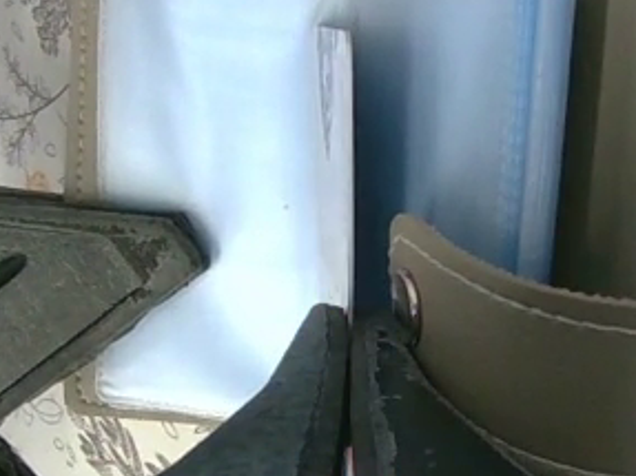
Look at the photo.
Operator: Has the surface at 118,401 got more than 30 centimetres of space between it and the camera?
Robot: No.
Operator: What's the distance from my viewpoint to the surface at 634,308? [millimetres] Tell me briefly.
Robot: In this image, the depth of the surface at 634,308 is roughly 113 millimetres.
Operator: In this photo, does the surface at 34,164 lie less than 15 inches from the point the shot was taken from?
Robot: Yes.
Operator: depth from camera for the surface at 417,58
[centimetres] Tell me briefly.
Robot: Measured from the camera, the surface at 417,58 is 13.9 centimetres away.
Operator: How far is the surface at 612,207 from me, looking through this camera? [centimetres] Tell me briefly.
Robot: The distance from the camera to the surface at 612,207 is 12.6 centimetres.
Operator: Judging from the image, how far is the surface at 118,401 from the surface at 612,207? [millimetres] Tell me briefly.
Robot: Straight-line distance, the surface at 118,401 to the surface at 612,207: 134 millimetres.
